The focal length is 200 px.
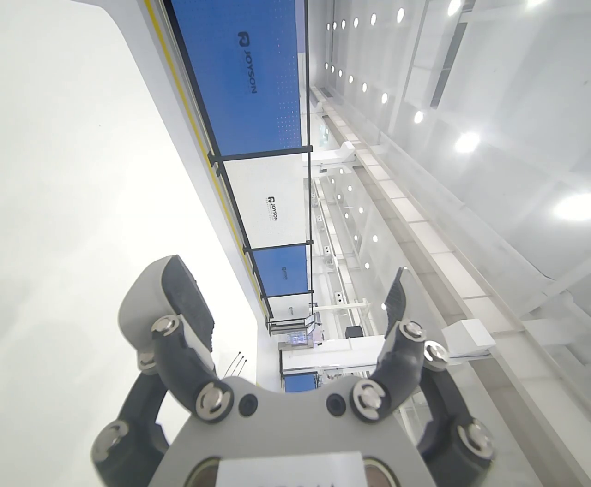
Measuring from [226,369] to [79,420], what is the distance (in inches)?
15.64

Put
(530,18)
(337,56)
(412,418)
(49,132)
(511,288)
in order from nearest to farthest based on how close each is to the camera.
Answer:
(49,132) < (530,18) < (511,288) < (412,418) < (337,56)

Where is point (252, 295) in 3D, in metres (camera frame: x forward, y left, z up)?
(2.397, 0.444, -0.541)

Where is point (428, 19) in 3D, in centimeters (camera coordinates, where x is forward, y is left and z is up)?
(310.2, -206.5, 346.7)

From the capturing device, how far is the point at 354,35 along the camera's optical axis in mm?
4745

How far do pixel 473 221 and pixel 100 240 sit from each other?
14.532 ft

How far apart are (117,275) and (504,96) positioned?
4021 mm

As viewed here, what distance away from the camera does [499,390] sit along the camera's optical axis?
2.906 m

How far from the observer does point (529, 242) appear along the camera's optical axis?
2.701 metres

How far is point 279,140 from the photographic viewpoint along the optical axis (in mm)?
1422

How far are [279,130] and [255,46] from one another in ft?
1.369

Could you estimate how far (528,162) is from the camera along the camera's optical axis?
2.420 m

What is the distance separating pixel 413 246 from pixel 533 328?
6.690ft

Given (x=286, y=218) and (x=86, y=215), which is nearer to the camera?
(x=86, y=215)

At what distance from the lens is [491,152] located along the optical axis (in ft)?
9.178

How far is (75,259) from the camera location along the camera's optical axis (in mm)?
185

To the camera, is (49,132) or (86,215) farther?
(86,215)

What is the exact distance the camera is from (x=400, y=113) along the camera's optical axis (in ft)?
13.259

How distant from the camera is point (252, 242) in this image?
2092 millimetres

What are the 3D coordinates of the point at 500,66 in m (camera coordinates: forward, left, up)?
(2.444, -2.479, 2.185)

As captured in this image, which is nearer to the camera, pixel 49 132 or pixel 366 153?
pixel 49 132

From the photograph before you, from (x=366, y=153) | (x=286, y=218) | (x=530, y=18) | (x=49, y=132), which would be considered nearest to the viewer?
(x=49, y=132)

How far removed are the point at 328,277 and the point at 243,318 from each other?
4.782m
